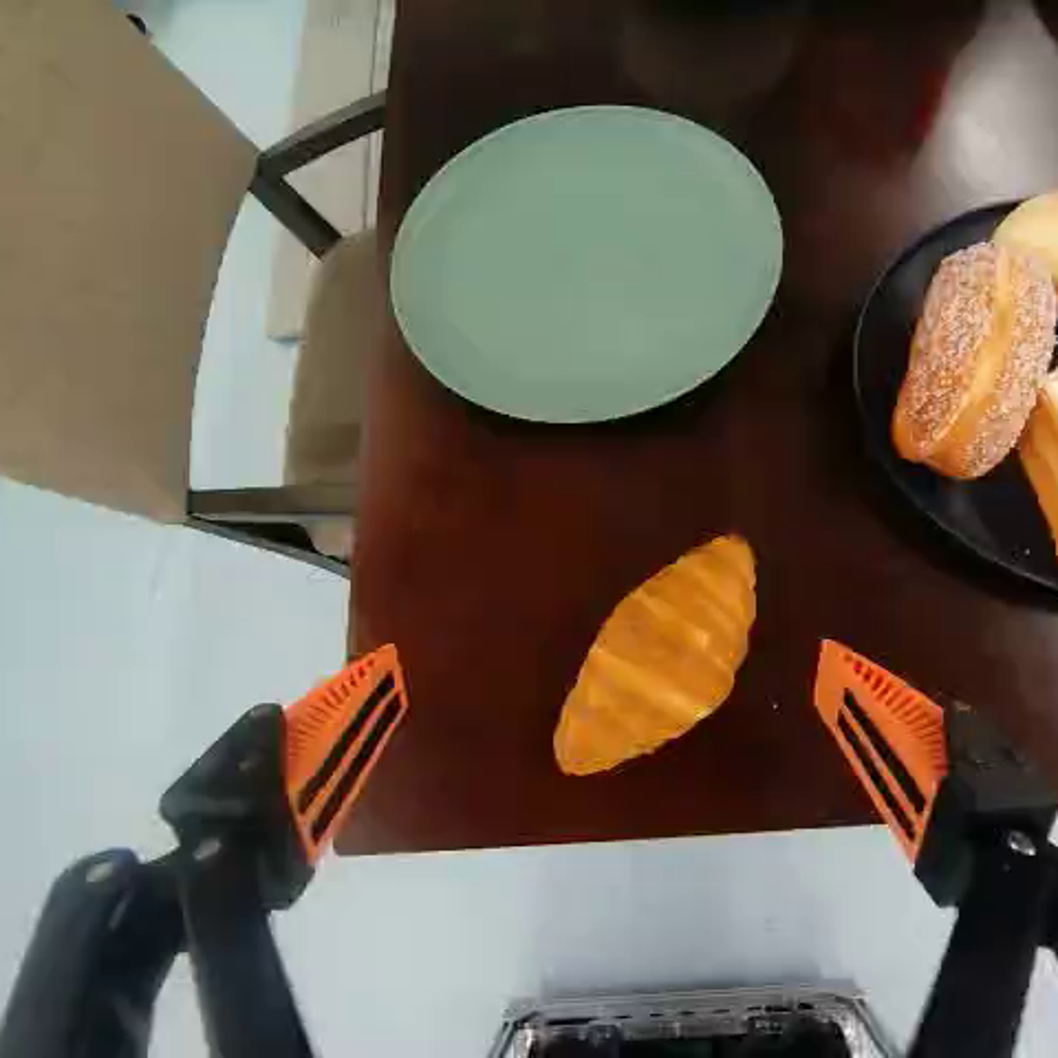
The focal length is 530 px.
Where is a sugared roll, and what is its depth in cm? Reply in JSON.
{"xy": [979, 360], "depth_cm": 25.5}
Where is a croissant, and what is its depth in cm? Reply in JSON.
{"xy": [655, 653], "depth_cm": 24.3}
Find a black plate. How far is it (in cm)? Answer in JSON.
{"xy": [986, 532], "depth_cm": 28.6}
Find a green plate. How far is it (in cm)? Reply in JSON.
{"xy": [589, 265], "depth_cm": 35.4}
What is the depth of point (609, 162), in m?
0.375
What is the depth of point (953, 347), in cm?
25.9
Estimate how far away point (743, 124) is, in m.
0.386
